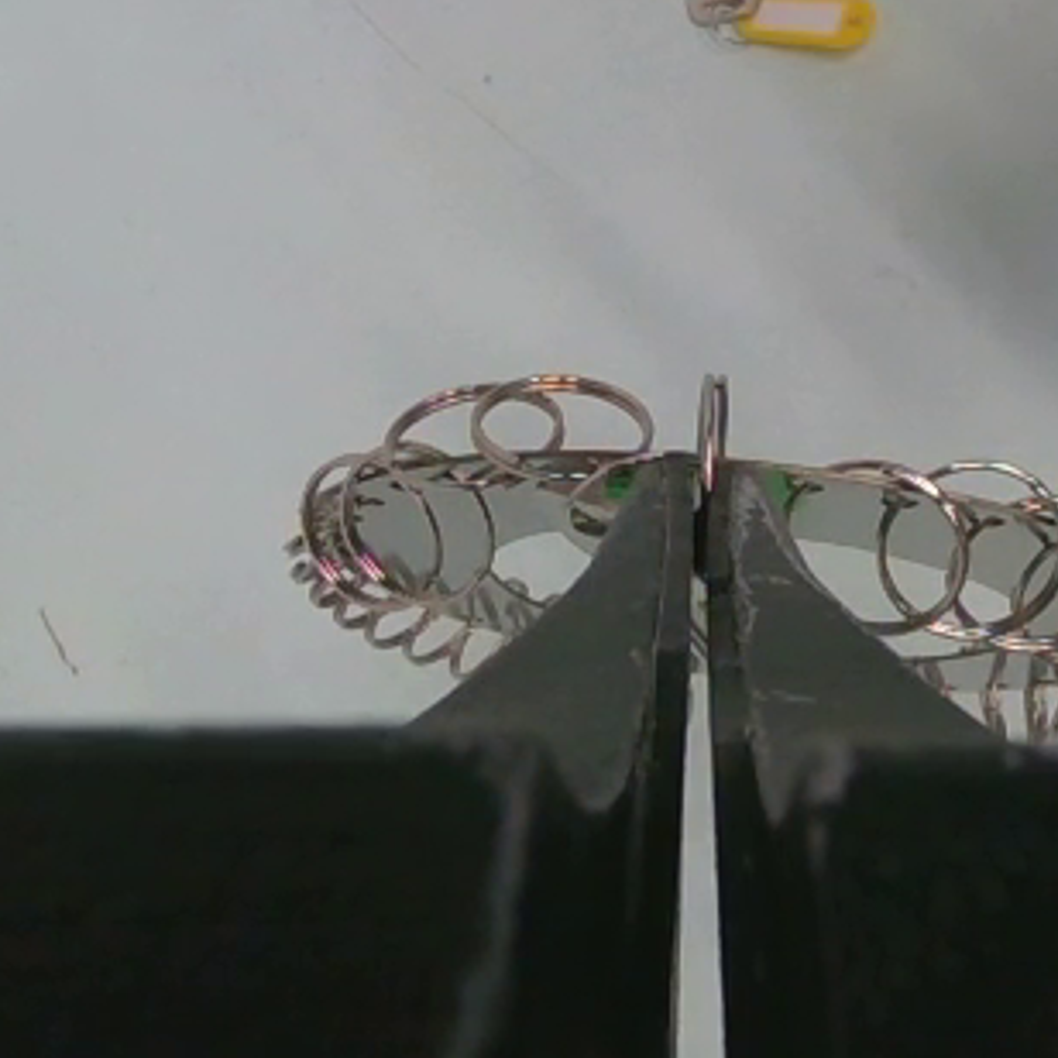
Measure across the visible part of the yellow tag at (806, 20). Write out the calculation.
Real span ~ 4.4 cm
Edges: (743, 20), (874, 20)
Apparent span = 874 - 743 = 131 px
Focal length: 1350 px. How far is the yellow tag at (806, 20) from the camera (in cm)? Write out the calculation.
Depth = focal length * real span / apparent span = 1350 * 4.4 / 131 = 45.3 cm
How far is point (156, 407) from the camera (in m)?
0.419
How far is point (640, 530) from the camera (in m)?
0.123
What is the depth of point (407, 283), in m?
0.428
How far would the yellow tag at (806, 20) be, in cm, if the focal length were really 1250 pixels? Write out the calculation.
Depth = focal length * real span / apparent span = 1250 * 4.4 / 131 = 42.0 cm
